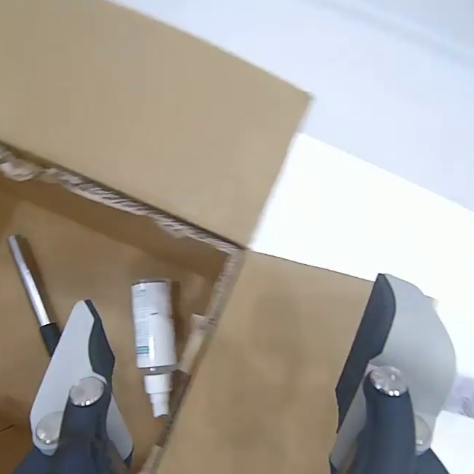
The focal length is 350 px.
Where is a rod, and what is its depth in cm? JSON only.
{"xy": [32, 291], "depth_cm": 35.8}
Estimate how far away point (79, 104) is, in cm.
24.0
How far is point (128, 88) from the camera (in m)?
0.24
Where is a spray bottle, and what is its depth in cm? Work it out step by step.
Pixel: (152, 331)
Edges: (151, 281), (160, 417)
Apparent size = √((160 − 151)² + (417 − 281)²) = 136 px
True size ≈ 13.4 cm
Depth = focal length × true size / apparent size = 350 × 13.4 / 136 = 34.5 cm
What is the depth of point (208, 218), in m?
0.24
